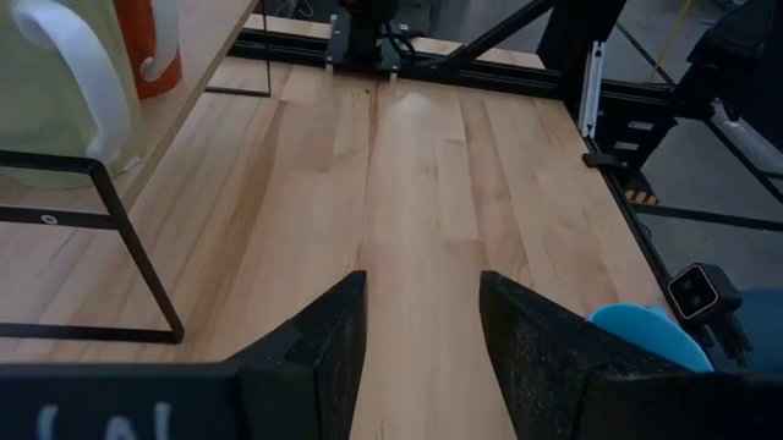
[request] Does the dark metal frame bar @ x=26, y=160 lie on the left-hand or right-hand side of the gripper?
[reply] left
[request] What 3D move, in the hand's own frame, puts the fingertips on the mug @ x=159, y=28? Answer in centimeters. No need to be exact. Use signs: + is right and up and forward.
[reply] (-16, +9, +18)
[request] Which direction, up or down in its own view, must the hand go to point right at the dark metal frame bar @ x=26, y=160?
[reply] up
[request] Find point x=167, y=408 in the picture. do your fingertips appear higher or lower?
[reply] higher
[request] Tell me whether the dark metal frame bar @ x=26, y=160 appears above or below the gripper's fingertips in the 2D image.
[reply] above
